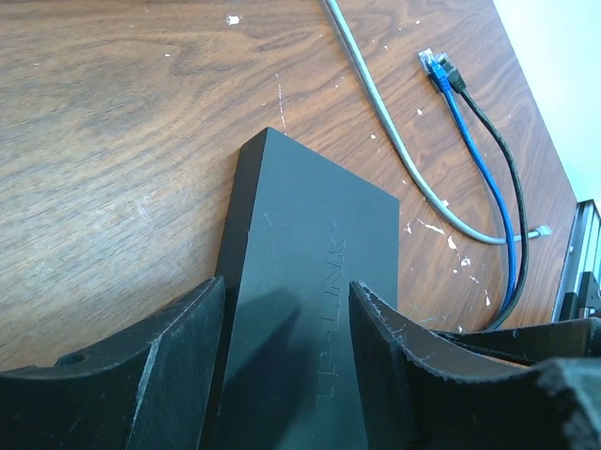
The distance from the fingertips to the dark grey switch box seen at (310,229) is 35 millimetres.
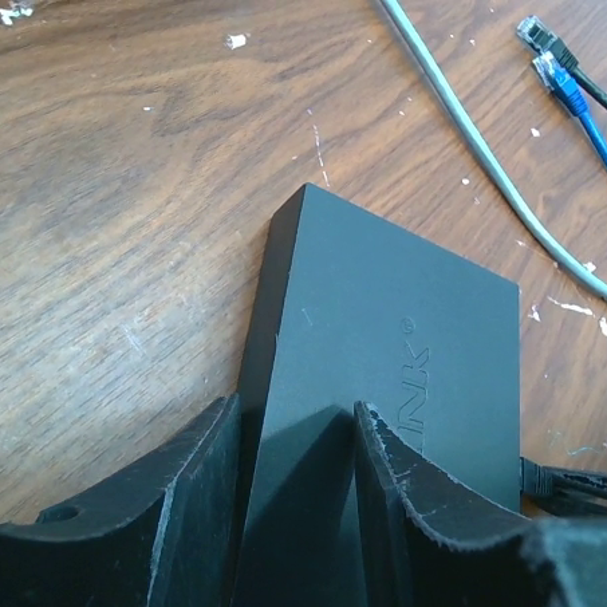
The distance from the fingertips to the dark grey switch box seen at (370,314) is 38 millimetres.
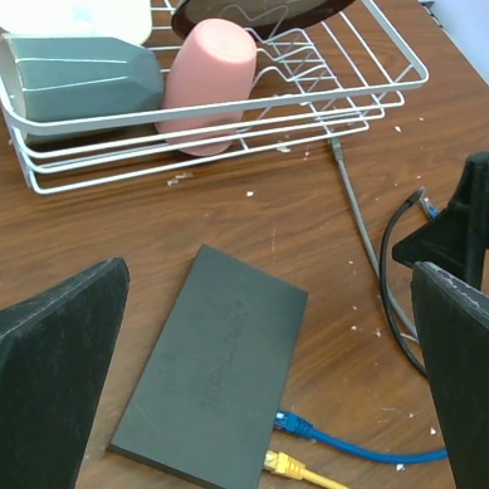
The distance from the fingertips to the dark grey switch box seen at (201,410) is 226 millimetres.
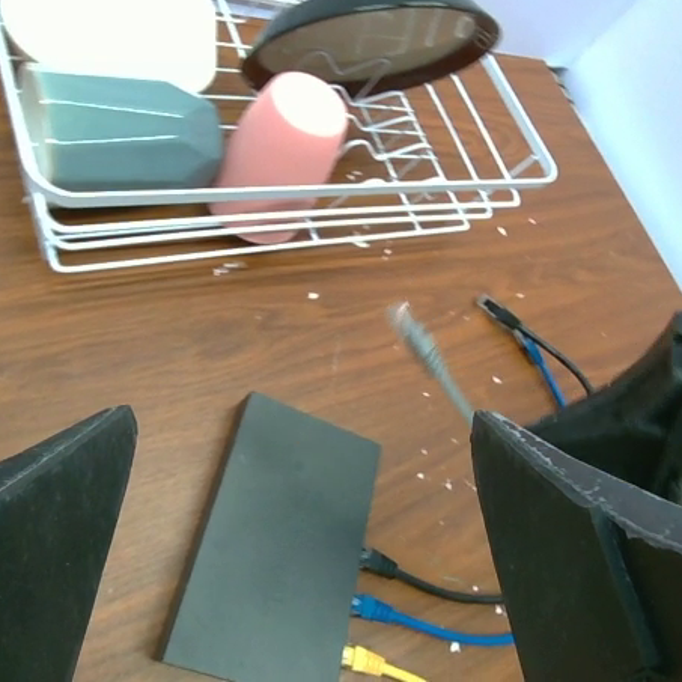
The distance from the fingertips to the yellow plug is 264 millimetres.
